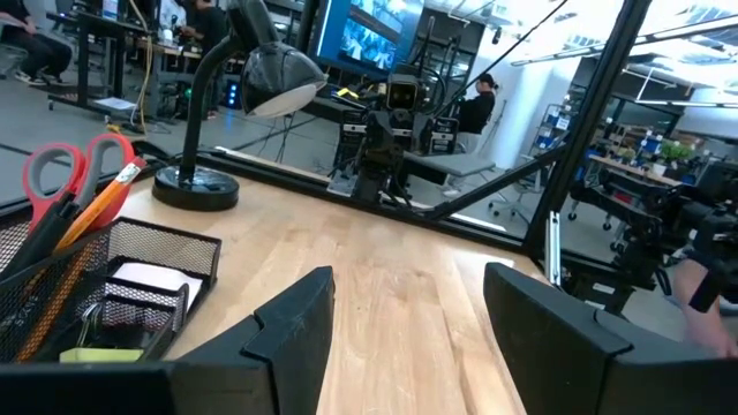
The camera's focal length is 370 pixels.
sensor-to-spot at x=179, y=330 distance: 1.0 ft.
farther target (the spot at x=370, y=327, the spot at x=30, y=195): The spot at x=370, y=327.
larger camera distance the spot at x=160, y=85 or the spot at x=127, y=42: The spot at x=160, y=85.
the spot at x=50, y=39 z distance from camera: 12.8 ft.
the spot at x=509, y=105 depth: 16.1 ft.
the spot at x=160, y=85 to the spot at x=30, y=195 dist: 16.6 ft.
